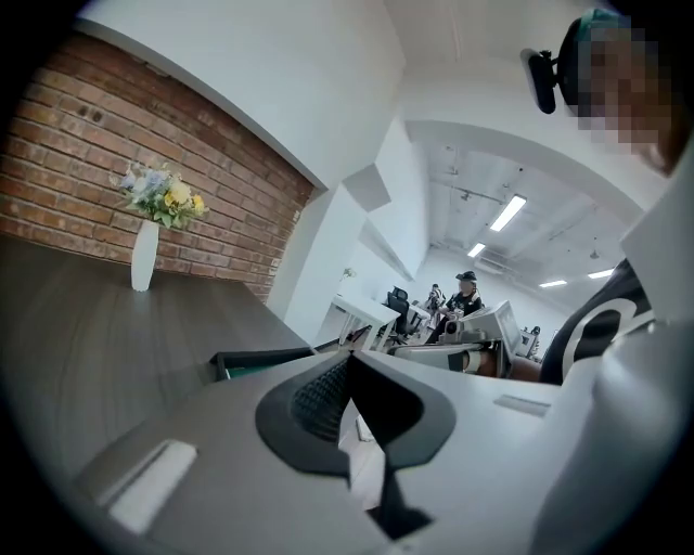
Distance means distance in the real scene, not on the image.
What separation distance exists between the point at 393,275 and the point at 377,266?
36.71 inches

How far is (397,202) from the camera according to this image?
1667mm

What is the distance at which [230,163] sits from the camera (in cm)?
50.8

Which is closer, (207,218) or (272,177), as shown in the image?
(207,218)

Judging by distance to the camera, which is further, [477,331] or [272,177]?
[272,177]

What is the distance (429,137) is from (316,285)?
4.267 feet

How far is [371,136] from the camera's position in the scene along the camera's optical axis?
2.526 ft

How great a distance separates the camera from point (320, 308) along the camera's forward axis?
1.13 meters

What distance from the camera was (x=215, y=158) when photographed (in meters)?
0.45

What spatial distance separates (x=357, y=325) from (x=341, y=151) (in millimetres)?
2132

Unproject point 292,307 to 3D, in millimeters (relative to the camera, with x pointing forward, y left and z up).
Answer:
(896, 326, -182)

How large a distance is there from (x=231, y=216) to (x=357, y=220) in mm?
767

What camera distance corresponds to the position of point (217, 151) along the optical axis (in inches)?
17.46

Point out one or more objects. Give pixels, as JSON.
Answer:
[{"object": "distant person", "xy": [465, 292]}]

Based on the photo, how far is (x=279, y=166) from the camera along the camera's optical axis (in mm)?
689

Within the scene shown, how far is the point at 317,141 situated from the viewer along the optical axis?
659mm

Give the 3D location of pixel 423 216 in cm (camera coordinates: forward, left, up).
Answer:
(294.3, -144.6, 116.1)

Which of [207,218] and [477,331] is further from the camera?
[207,218]
